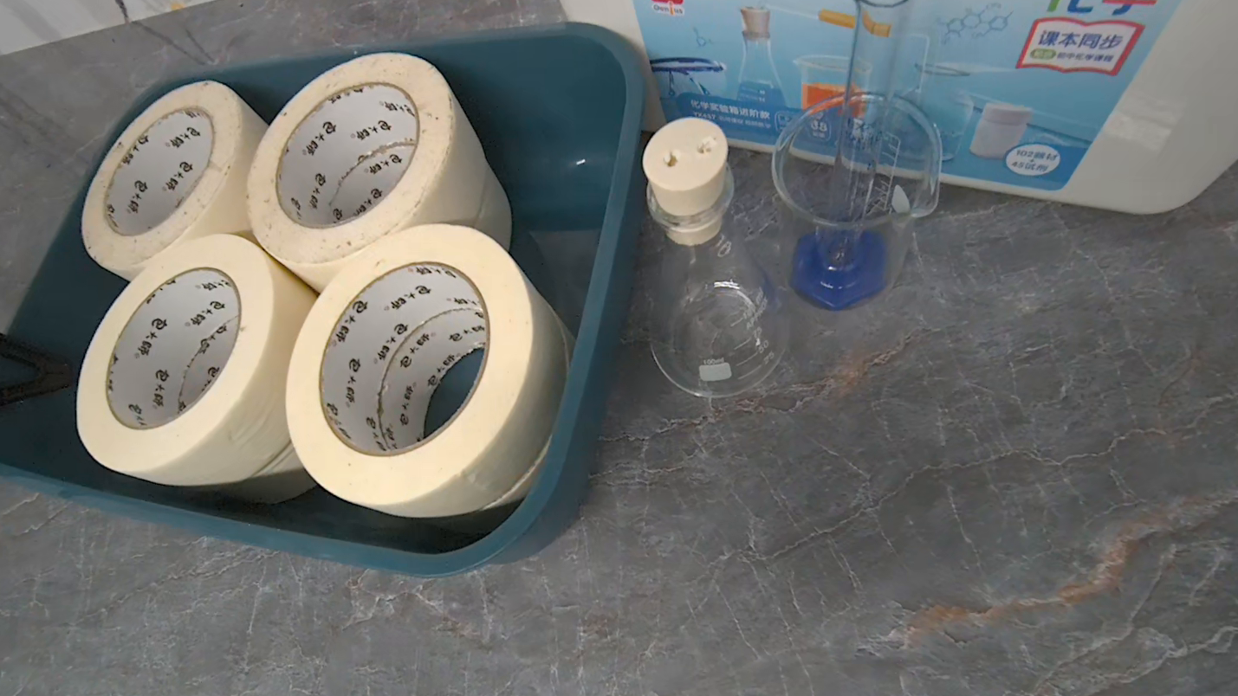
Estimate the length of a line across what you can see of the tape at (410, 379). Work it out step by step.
Physical span ≈ 11.5 cm
Edges: (388, 513), (467, 228)
Span in pixels = √((467 − 388)² + (513 − 228)²) = 296 px
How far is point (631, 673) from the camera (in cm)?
25.0
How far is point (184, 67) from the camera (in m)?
0.524
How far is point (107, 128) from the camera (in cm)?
53.0
